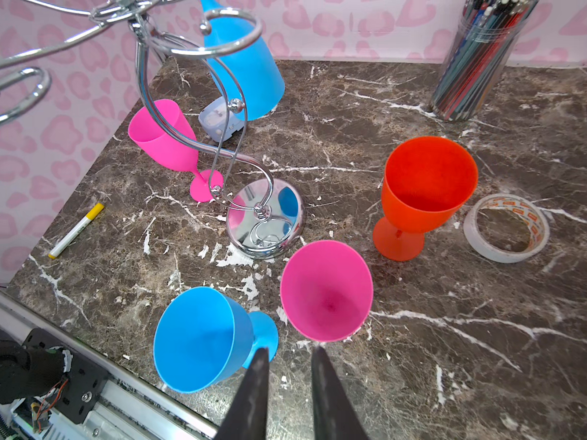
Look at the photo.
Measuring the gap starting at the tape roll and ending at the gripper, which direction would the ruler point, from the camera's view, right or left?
left
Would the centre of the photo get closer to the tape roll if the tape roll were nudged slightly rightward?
no
